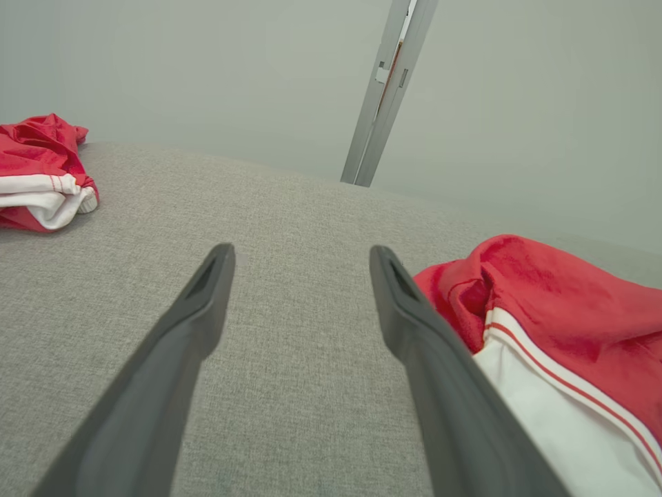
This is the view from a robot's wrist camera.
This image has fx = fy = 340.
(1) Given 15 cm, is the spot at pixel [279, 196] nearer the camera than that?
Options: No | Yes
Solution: No
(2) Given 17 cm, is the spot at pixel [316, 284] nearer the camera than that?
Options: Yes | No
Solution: No
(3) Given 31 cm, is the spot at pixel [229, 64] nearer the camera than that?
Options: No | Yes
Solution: No
